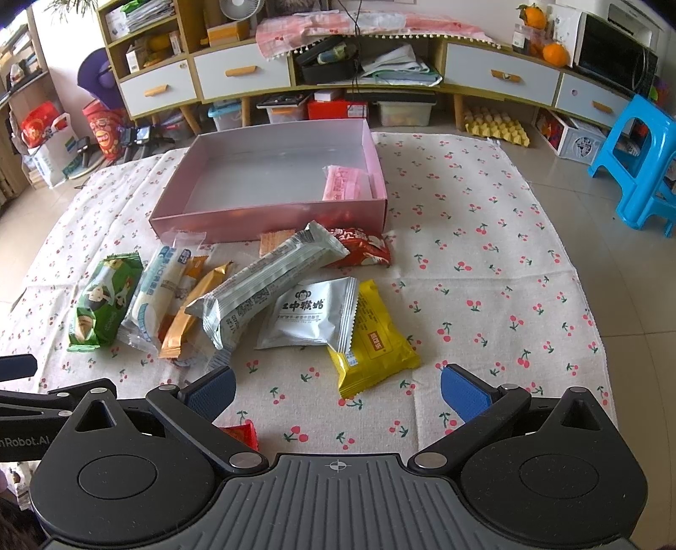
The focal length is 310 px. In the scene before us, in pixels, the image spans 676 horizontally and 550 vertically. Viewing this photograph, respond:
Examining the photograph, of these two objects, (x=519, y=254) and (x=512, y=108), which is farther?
(x=512, y=108)

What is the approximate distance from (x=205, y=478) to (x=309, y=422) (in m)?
0.176

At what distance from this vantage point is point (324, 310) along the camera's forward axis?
232mm

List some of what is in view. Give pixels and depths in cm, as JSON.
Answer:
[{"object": "green chip pack", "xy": [104, 303], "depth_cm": 23.9}, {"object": "yellow packet", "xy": [374, 339], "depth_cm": 22.9}, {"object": "silver bar", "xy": [266, 288], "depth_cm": 23.6}, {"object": "pink box", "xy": [271, 220], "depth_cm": 30.1}, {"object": "red packet", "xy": [361, 252], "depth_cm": 28.8}, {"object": "white monkey-print packet", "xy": [313, 315], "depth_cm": 23.4}]

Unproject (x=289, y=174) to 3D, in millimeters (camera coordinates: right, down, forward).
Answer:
(-66, -154, 393)

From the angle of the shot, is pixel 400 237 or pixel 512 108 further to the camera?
pixel 512 108

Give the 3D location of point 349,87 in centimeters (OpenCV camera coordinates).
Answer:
(3.5, -73.5, 96.5)

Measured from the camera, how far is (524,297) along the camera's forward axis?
26.3cm

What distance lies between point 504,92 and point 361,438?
1235mm

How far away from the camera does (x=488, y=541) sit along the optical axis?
0.033m

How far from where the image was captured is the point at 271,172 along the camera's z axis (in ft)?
1.303

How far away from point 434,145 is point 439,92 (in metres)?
0.885

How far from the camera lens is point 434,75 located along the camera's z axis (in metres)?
0.872

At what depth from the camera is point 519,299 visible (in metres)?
0.262

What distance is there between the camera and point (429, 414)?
8.34 inches

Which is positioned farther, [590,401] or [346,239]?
[346,239]

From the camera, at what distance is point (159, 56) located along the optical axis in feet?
2.897

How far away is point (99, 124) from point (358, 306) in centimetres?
164.3
